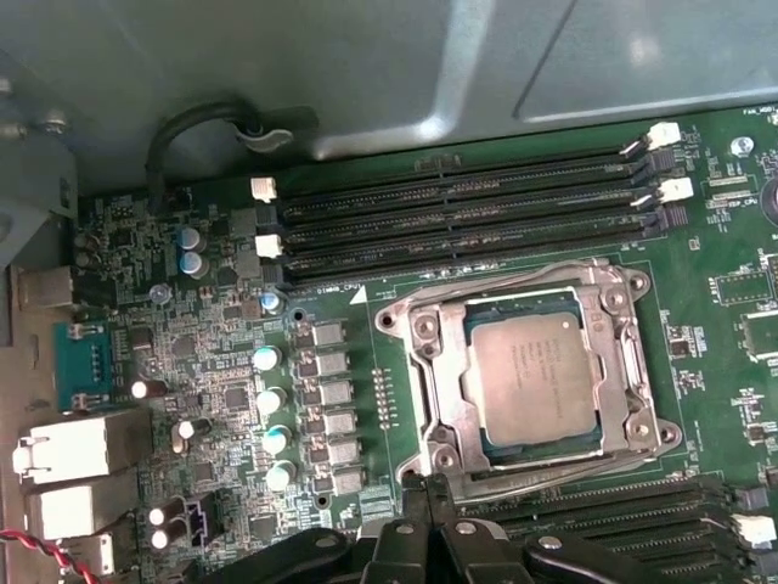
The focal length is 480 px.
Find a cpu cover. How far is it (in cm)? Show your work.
Position in the image: (530, 372)
Opposite edges: (415, 401), (643, 358)
Size in the image = √((643 − 415)² + (401 − 358)²) = 232 px
Real size ≈ 8.3 cm
Distance from the camera = focal length × real size ÷ size in the image = 480 × 8.3 ÷ 232 = 17.2 cm
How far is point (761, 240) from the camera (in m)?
0.182
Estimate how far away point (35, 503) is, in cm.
14.2
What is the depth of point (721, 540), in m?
0.162
